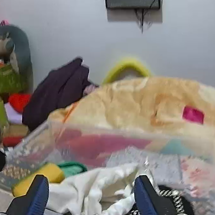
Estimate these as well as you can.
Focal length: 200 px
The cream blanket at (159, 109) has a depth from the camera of 714 millimetres.
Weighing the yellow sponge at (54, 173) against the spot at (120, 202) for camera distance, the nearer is the spot at (120, 202).
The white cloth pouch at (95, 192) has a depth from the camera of 157 millimetres.
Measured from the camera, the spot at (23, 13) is 1572 millimetres away.
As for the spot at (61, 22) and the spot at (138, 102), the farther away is the spot at (61, 22).
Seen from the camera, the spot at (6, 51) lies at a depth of 1556 millimetres.
